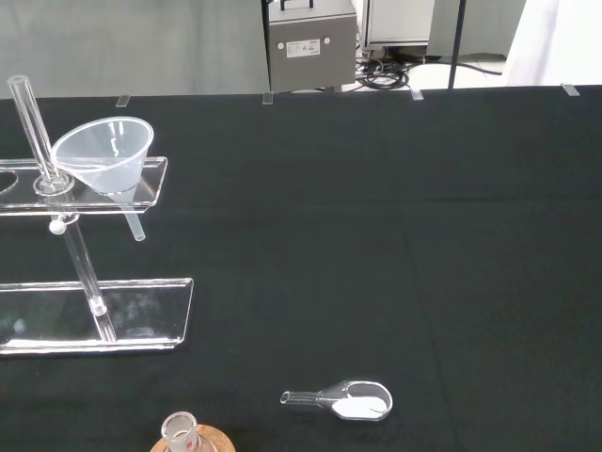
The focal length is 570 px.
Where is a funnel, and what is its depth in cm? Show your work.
Pixel: (104, 154)
Endpoints: (70, 131), (142, 167)
Span in the image = √((142 − 70)² + (167 − 131)²) = 80 px
Real span ≈ 7.6 cm
Distance from the camera = focal length × real span ÷ span in the image = 570 × 7.6 ÷ 80 = 54.1 cm
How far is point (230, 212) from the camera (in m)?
0.790
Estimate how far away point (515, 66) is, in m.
1.597
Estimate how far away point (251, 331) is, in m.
0.630
